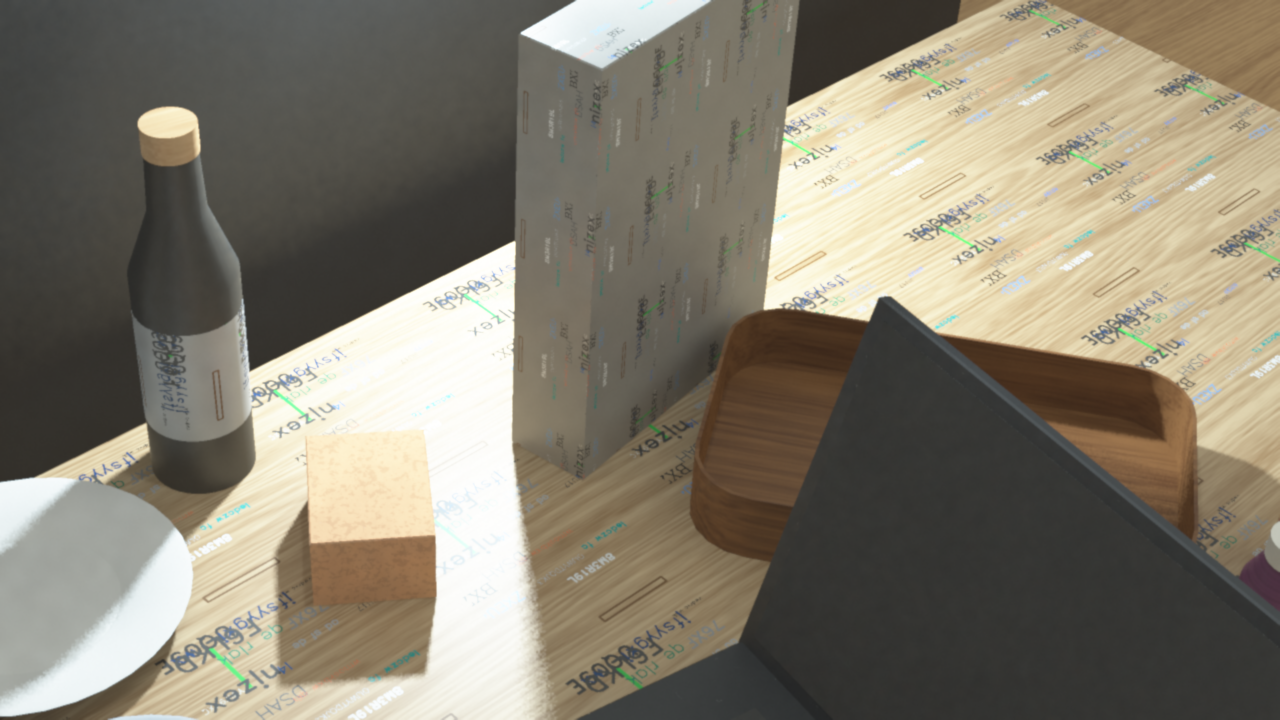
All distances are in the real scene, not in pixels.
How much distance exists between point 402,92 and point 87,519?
36.4 cm

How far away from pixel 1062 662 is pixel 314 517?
0.407m

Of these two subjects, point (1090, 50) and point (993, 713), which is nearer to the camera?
point (993, 713)

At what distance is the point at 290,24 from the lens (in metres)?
1.227

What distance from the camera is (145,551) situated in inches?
43.55

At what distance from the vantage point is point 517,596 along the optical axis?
1.110 meters

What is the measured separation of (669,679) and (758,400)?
24.9cm

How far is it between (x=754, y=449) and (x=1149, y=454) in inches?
9.50

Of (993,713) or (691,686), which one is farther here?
(691,686)

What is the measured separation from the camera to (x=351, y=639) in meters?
1.079

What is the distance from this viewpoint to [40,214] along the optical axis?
116.2 cm

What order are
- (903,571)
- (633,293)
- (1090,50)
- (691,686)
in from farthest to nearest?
(1090,50) > (633,293) > (691,686) > (903,571)

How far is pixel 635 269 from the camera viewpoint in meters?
1.131

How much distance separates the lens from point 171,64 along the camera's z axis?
1177 mm

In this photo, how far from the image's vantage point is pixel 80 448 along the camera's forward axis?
1.275 m

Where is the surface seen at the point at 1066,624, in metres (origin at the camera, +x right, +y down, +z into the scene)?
(0.191, 0.118, 0.904)

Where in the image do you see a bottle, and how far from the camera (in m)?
(188, 319), 1.083 m

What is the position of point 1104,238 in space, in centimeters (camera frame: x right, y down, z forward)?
(32.5, -8.5, 141.3)
